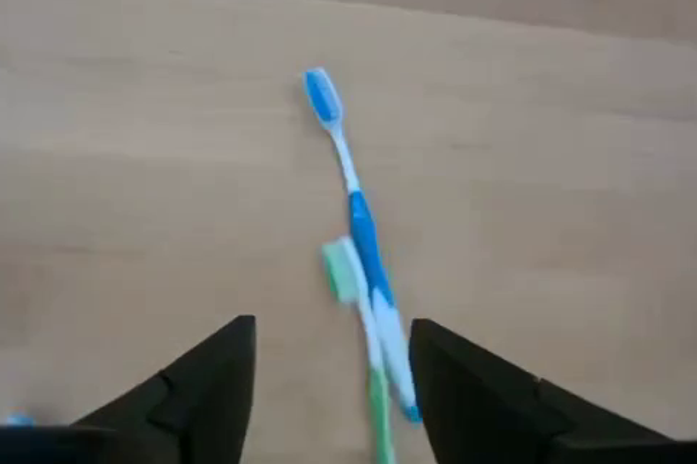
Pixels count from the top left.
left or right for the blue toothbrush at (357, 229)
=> Right
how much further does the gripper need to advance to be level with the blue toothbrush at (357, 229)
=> Roughly 0.130 m
